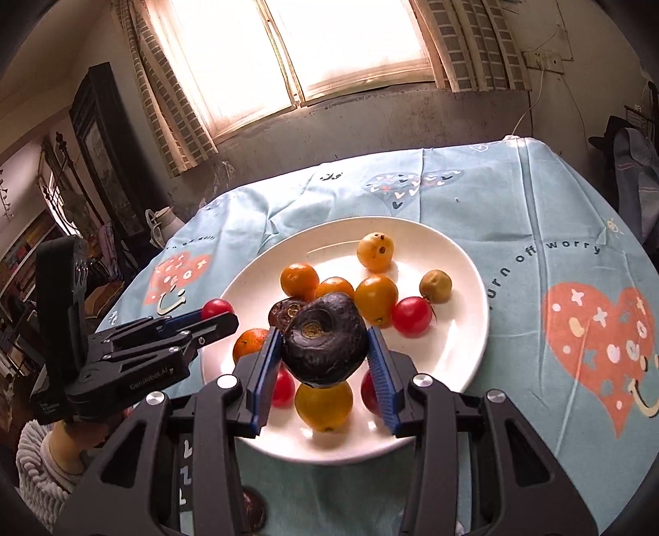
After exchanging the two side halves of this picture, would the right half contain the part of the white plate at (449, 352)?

No.

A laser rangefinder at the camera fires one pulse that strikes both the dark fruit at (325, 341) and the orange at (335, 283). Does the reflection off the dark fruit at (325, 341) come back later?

No.

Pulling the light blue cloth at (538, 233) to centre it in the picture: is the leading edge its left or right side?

Left.

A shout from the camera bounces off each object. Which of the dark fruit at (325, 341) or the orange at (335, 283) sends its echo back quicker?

The dark fruit.

